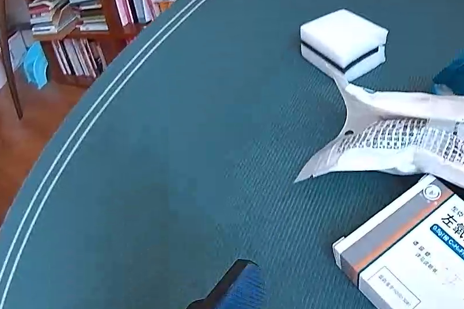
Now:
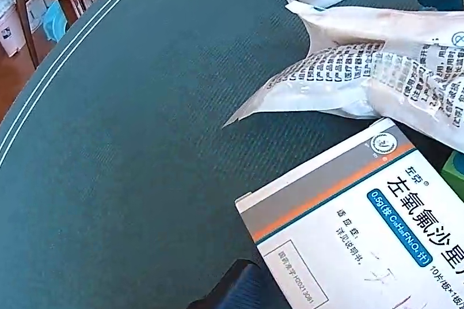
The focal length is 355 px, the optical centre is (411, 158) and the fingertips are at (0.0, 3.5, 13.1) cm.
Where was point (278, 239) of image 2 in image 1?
[375, 266]
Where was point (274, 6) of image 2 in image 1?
[304, 76]
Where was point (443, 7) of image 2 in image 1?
[457, 88]
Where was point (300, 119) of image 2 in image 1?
[364, 176]
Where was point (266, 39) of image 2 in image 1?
[305, 106]
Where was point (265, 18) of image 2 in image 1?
[298, 87]
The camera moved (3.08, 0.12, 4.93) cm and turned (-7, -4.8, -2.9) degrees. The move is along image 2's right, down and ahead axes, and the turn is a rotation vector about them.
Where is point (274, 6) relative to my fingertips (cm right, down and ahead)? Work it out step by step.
In image 1: (304, 76)
Lens distortion: too large to triangulate
Estimated depth ≈ 19.4 cm
Right of the camera ≈ -8.5 cm
Down from the camera ≈ -9.4 cm
Offset = (right, down, depth) − fingertips = (-8.5, -9.4, 19.4) − (0.0, 3.5, 13.1) = (-8.5, -12.9, 6.3) cm
Between the fingers? no
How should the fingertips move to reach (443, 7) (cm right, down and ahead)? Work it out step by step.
In image 1: (457, 88)
Lens distortion: noticeable, but triangulation still works here
With the camera's turn undone = (457, 88) rotated by (7, 4.8, 2.9) degrees = (494, 43)
Parallax in x = 494 − 443 = 51 px
Pixels from centre = 494 − 411 = 83 px
Depth = (focal length × move right − pixels from centre × move ahead) / parallax = (355 × 3.08 − 83 × 4.93) / 51 = (1093.4 − 409.19) / 51 = 684.21 / 51 = 13.4 cm
Right of the camera ≈ 1.3 cm
Down from the camera ≈ -6.1 cm
Offset = (right, down, depth) − fingertips = (1.3, -6.1, 13.4) − (0.0, 3.5, 13.1) = (1.3, -9.6, 0.3) cm
Between the fingers? no
